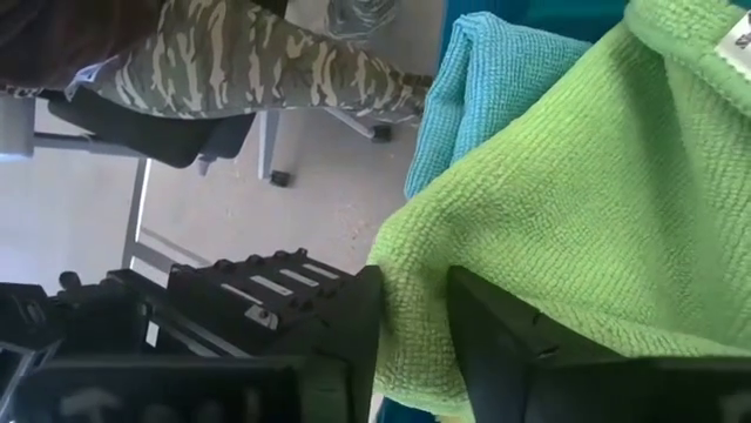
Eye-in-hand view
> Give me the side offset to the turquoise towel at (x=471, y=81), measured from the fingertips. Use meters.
Right 0.023 meters.
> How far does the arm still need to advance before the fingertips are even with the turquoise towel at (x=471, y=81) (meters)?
Around 0.049 meters.
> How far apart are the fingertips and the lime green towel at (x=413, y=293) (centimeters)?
Around 0.8 centimeters.
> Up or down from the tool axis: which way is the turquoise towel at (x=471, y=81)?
Up.
